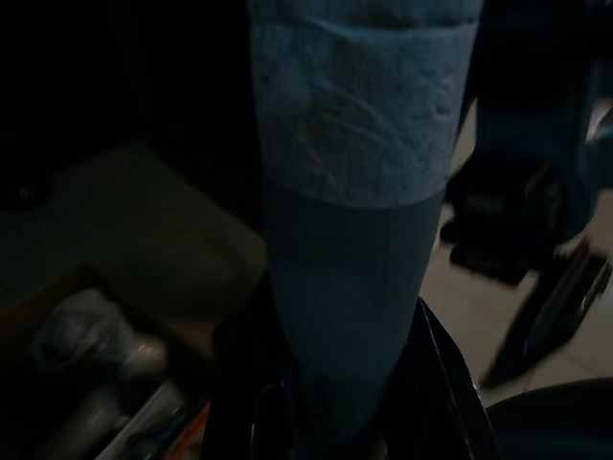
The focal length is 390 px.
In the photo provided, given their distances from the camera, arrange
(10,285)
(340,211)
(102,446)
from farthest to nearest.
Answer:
(10,285)
(102,446)
(340,211)

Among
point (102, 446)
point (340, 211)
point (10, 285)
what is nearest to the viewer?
point (340, 211)

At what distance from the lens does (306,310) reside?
0.199ft

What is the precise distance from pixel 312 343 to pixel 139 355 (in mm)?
747

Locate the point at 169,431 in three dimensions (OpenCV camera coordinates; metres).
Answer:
(-0.245, 0.341, 0.651)

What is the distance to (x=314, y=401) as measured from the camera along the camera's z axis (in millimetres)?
70

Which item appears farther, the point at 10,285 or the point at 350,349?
the point at 10,285

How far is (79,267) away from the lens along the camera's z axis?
2.663ft

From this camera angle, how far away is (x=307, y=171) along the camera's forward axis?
0.054 metres

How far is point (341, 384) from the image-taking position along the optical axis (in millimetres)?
66

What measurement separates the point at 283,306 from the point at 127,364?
745mm

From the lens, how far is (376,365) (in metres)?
0.064

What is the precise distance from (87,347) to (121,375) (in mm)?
77

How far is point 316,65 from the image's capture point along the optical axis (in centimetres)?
5.2

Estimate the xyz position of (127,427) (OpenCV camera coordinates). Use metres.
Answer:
(-0.313, 0.332, 0.646)

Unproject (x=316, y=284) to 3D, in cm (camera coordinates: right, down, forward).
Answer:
(0.1, 0.8, 5.8)

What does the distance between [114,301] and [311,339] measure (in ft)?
2.848

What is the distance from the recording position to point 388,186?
53 millimetres

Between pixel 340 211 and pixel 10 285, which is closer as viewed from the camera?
pixel 340 211

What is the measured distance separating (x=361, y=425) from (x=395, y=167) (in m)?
0.048

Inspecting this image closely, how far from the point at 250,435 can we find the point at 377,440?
0.092 ft

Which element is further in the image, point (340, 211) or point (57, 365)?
point (57, 365)

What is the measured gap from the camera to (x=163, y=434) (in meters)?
0.644
